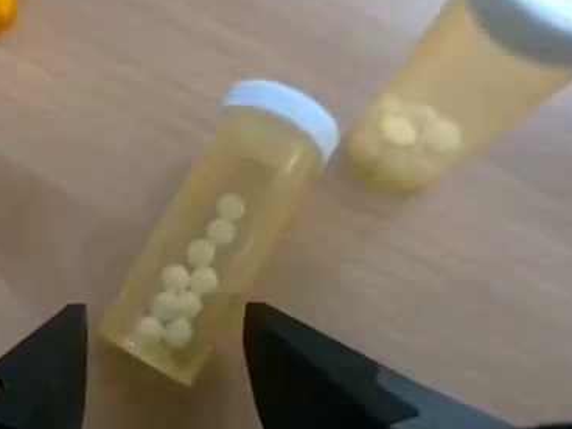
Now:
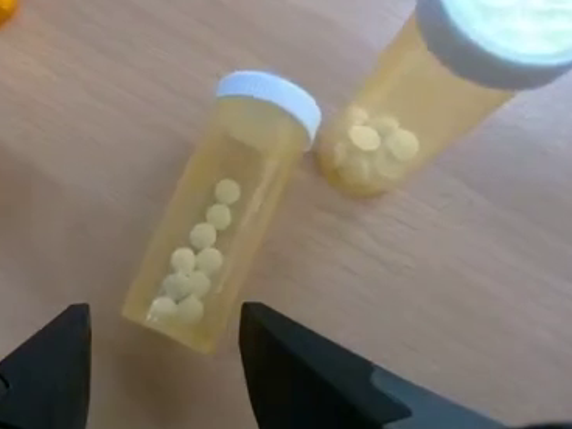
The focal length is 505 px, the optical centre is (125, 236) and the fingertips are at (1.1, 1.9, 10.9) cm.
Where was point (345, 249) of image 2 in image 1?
[377, 249]
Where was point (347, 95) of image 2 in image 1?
[377, 87]
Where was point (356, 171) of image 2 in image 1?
[390, 166]
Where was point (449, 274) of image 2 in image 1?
[498, 272]
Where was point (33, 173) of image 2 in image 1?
[40, 187]
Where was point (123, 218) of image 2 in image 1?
[135, 226]
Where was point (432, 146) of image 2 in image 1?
[476, 137]
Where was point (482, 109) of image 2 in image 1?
[539, 92]
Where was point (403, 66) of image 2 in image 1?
[443, 50]
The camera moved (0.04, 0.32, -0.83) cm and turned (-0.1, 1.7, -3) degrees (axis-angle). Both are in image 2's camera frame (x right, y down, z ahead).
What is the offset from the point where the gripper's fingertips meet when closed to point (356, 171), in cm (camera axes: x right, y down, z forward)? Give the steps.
Match in image 1: (390, 166)
Lens distortion: small
Without the rotation = (390, 166) rotated by (0.1, -1.7, 3) degrees = (374, 180)
Disparity in x = 374 - 356 = 18 px
Pixels from centre = 374 - 125 = 249 px
Depth = (focal length × move right - pixels from centre × move ahead) / disparity = (505 × 0.04 - 249 × (-0.83)) / 18 = (20.2 - (-206.67)) / 18 = 226.87 / 18 = 12.6 cm
Right of the camera = (x - centre x) × depth / focal length = (356 - 125) × 12.6 / 505 = 5.8 cm
Down from the camera = (y - centre y) × depth / focal length = (171 - 236) × 12.6 / 505 = -1.6 cm
Offset = (right, down, depth) - fingertips = (5.8, -1.6, 12.6) - (1.1, 1.9, 10.9) = (4.7, -3.5, 1.7) cm
Between the fingers? no
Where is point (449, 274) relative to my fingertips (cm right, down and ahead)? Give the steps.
Match in image 1: (498, 272)
Lens distortion: small
Without the rotation = (498, 272) rotated by (0.1, -1.7, 3) degrees = (473, 289)
Disparity in x = 473 - 449 = 24 px
Pixels from centre = 473 - 125 = 348 px
Depth = (focal length × move right - pixels from centre × move ahead) / disparity = (505 × 0.04 - 348 × (-0.83)) / 24 = (20.2 - (-288.84)) / 24 = 309.04 / 24 = 12.9 cm
Right of the camera = (x - centre x) × depth / focal length = (449 - 125) × 12.9 / 505 = 8.3 cm
Down from the camera = (y - centre y) × depth / focal length = (274 - 236) × 12.9 / 505 = 1.0 cm
Offset = (right, down, depth) - fingertips = (8.3, 1.0, 12.9) - (1.1, 1.9, 10.9) = (7.2, -0.9, 2.0) cm
Between the fingers? no
